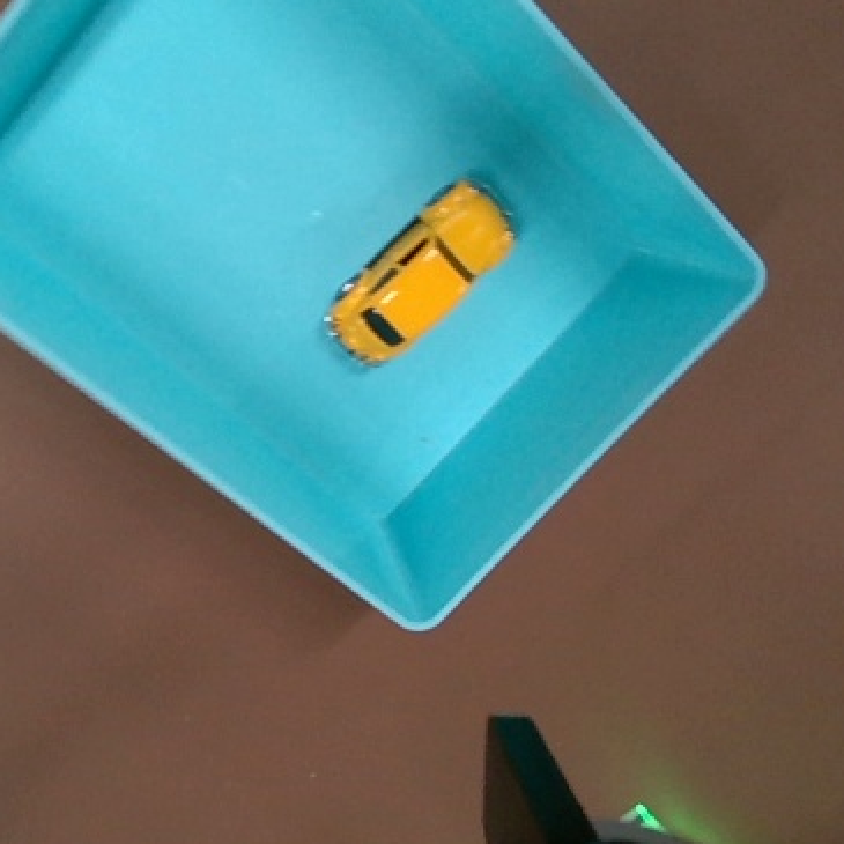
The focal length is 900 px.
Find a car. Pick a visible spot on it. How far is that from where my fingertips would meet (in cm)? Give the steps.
Where the fingertips would meet: pixel (233, 736), depth ≈ 16.4 cm
Car: pixel (454, 243), depth ≈ 46.2 cm
Ahead = object depth - fingertip depth = 46.2 - 16.4 = 29.8 cm
Right of the fingertips ≈ 9.4 cm
Down from the fingertips ≈ -14.6 cm
Total distance = √(ahead² + right² + down²) = √(29.8² + 9.4² + (-14.6)²) = 34.5 cm
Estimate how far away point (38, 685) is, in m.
0.545
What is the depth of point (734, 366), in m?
0.539
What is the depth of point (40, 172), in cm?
45.3
